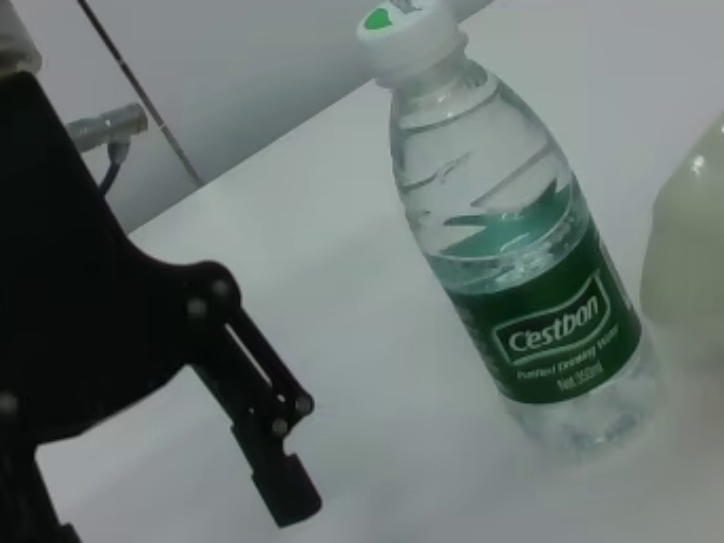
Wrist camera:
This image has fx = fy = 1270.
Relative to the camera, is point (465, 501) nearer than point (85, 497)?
yep
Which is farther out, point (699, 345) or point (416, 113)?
point (699, 345)
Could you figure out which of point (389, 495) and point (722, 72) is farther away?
point (722, 72)
